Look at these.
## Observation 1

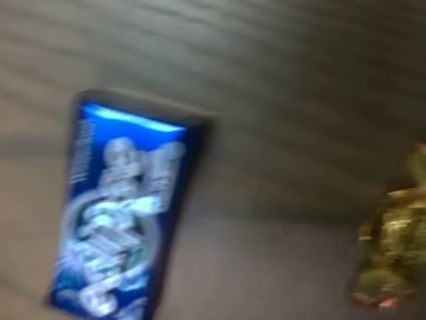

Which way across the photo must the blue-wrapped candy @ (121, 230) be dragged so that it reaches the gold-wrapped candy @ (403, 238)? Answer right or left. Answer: right
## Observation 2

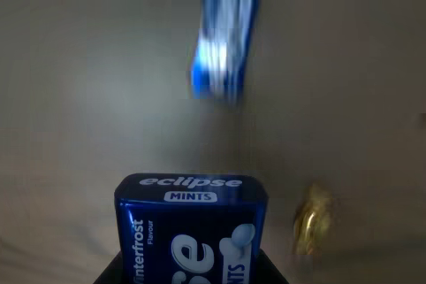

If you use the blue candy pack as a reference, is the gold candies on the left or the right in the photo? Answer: right
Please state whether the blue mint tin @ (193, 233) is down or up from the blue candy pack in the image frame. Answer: down
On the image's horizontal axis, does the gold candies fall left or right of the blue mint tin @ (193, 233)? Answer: right
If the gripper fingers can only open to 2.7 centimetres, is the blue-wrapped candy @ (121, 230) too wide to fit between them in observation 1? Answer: yes
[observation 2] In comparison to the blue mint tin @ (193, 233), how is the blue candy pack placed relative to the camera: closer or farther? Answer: farther
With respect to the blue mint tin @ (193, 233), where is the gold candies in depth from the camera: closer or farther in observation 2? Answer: farther
